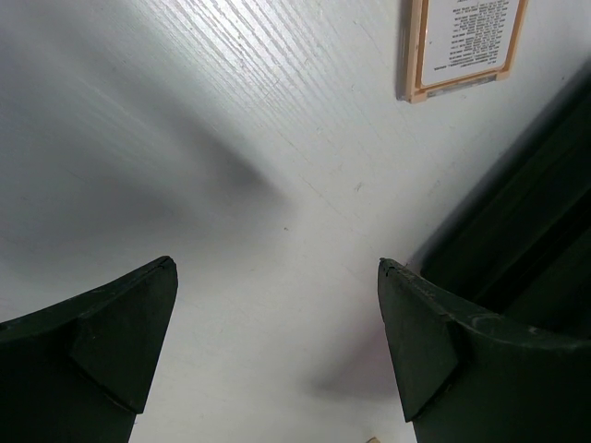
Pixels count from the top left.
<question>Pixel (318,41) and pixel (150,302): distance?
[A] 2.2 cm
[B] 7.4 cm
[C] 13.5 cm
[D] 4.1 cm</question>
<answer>[C] 13.5 cm</answer>
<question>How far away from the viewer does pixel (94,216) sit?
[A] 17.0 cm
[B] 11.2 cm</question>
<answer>[A] 17.0 cm</answer>
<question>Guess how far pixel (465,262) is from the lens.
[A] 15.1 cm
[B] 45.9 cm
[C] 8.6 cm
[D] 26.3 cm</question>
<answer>[D] 26.3 cm</answer>
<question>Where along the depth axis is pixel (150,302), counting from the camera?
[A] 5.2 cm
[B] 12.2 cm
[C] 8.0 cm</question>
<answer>[B] 12.2 cm</answer>
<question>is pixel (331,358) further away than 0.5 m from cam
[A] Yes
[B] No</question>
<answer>[B] No</answer>
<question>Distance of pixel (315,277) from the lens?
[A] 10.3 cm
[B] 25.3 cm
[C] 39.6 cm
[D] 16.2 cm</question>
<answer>[B] 25.3 cm</answer>
